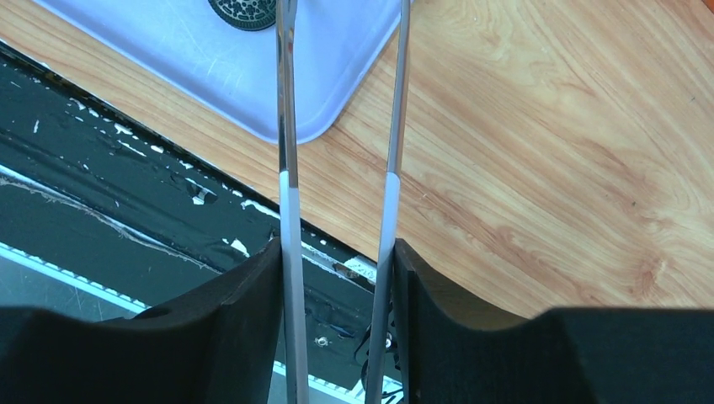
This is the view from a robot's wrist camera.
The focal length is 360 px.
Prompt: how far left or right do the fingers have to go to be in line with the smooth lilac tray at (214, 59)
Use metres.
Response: My estimate is 0.078 m left.

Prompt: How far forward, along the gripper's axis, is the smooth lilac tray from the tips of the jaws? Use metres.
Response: I'd say 0.122 m.

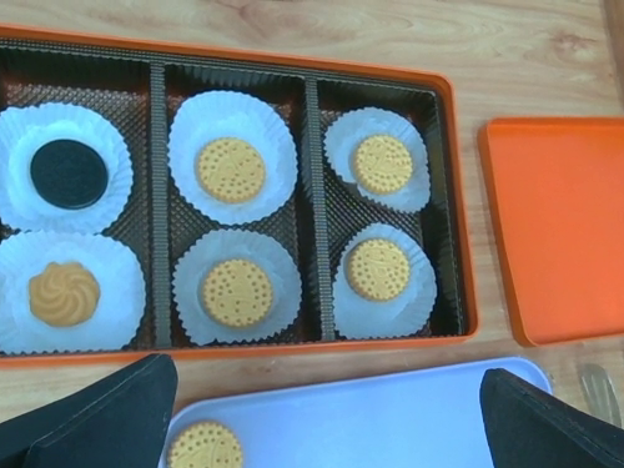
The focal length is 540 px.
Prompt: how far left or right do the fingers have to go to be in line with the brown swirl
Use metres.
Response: My estimate is 0.167 m left.

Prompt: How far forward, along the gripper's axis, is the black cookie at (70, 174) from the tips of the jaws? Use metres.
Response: I'd say 0.205 m.

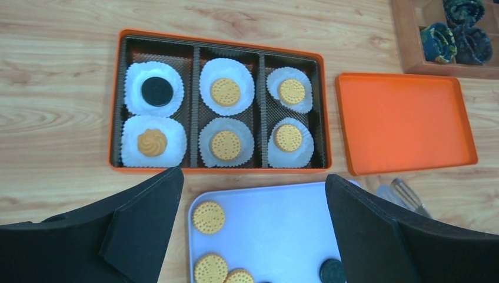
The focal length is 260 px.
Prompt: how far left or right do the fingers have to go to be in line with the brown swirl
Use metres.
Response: My estimate is 0.150 m left.

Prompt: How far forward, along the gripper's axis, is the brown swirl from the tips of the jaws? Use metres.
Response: I'd say 0.155 m.

